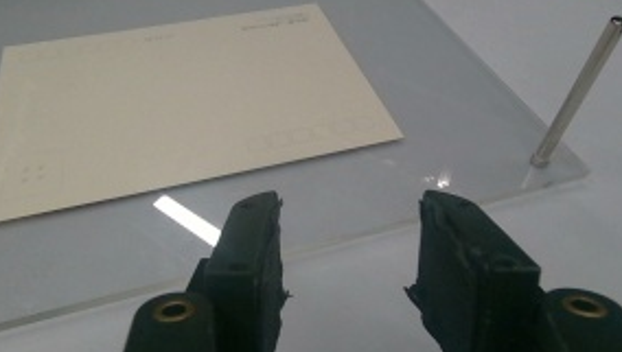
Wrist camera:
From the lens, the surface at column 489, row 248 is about 7.6 cm away.
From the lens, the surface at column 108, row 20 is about 29.0 cm away.
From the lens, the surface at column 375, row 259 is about 17.7 cm away.
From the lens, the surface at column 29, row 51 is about 26.6 cm away.
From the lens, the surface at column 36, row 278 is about 16.9 cm away.
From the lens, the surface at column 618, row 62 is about 27.4 cm away.
